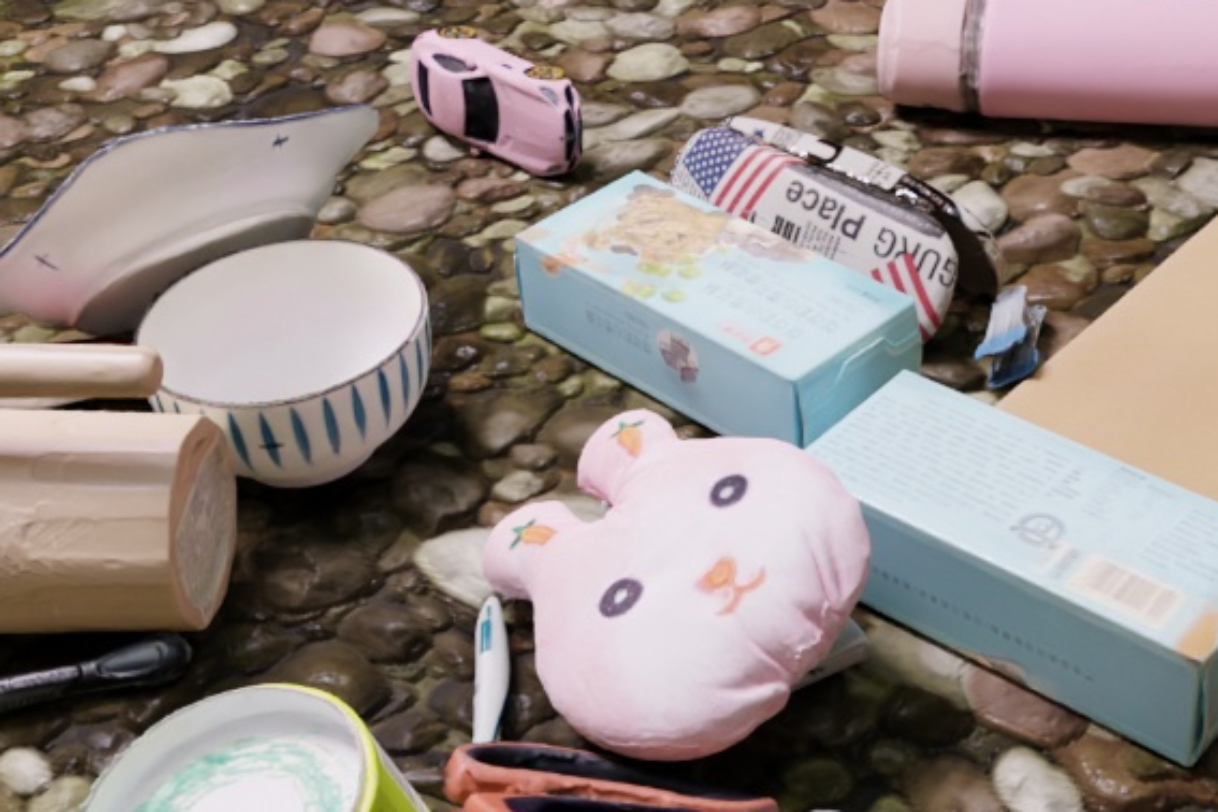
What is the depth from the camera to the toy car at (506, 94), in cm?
100.3
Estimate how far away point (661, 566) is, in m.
0.648
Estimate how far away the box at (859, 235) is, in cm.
87.8
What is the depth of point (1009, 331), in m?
0.819
